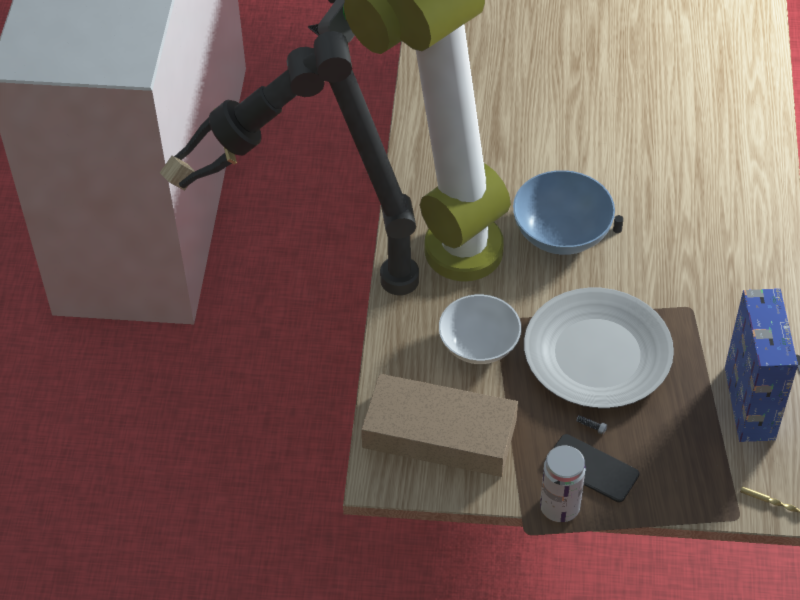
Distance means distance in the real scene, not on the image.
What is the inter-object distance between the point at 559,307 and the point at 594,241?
13.6cm

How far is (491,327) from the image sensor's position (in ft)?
9.604

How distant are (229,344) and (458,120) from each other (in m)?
1.114

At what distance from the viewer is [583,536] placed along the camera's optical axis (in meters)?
3.393

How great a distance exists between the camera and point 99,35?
3.244 m

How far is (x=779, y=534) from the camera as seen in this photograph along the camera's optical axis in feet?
8.788

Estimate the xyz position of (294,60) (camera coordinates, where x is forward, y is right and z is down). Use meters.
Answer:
(2.578, -0.160, -0.363)

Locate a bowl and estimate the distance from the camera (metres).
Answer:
(479, 328), 2.928 metres

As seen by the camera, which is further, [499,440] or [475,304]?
[475,304]

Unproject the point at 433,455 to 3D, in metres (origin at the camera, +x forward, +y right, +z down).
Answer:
(2.749, 0.054, 0.251)

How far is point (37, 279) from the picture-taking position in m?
3.813

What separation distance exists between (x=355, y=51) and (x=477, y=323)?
149.4 centimetres

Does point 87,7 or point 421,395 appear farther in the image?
point 87,7

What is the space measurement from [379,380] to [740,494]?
2.004ft

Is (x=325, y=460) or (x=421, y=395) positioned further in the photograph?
(x=325, y=460)

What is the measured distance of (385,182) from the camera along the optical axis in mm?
2760

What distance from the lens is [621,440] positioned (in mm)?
2789

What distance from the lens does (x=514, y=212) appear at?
3.010 meters
